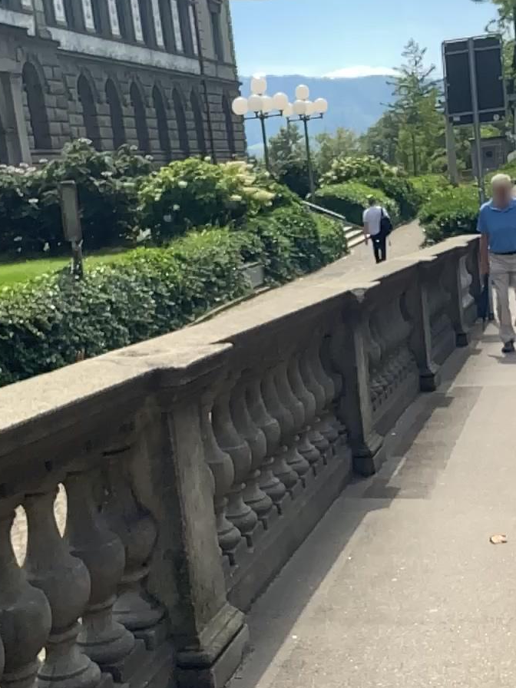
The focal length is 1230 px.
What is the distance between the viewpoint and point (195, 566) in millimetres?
3804

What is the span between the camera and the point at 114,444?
3.50m

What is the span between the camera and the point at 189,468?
3.79 meters

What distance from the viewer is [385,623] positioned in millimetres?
4242

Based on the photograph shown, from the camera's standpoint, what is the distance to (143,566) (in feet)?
11.8
